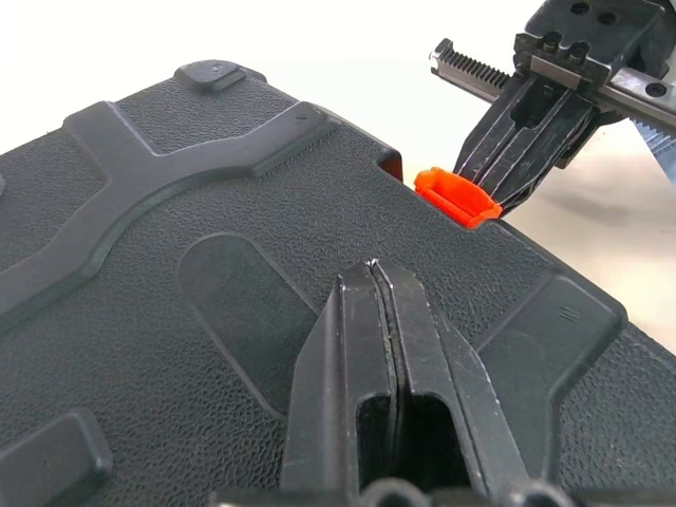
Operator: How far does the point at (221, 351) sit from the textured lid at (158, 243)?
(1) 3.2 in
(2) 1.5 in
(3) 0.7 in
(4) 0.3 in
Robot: (2)
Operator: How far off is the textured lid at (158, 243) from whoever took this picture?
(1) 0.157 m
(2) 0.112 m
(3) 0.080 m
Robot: (2)
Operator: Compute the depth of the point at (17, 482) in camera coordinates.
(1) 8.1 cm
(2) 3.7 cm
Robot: (1)
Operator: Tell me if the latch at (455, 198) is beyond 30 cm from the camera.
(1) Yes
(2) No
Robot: (2)
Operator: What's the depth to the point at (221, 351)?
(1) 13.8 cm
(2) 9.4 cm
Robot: (2)
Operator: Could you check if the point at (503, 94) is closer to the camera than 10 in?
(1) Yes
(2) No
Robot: (1)
